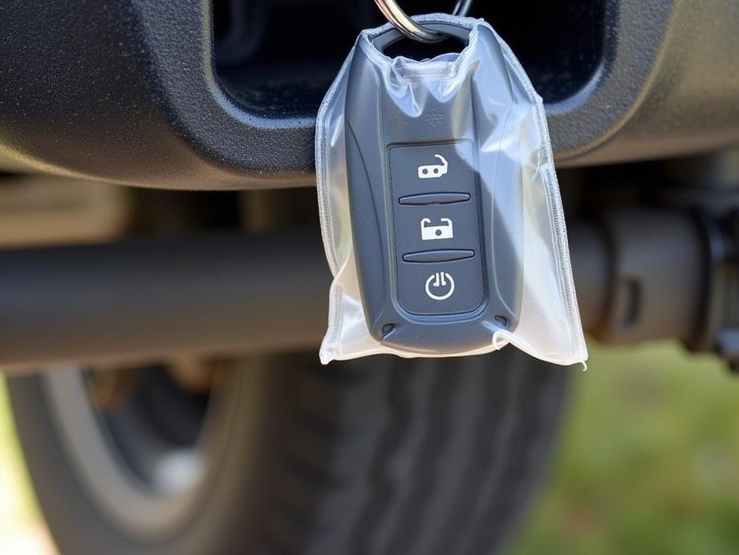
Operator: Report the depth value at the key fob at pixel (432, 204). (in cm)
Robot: It's about 42.5 cm away.
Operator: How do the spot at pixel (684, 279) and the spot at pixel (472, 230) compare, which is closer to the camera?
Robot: The spot at pixel (472, 230) is closer to the camera.
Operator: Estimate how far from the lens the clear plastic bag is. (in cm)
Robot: Depth: 43.0 cm.
